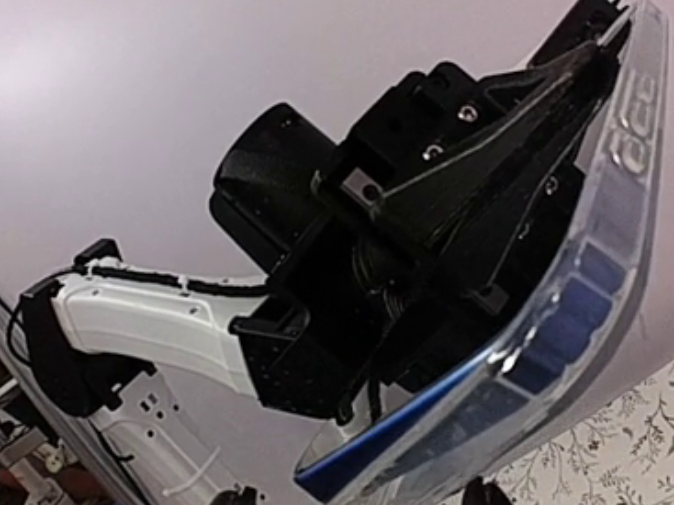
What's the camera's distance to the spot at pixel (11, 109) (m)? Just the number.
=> 0.663
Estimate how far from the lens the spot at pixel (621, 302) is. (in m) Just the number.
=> 0.061
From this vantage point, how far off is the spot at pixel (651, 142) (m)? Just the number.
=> 0.083
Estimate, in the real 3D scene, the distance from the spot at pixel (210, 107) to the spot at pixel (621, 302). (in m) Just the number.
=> 0.632
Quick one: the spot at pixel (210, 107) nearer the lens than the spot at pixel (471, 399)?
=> No.
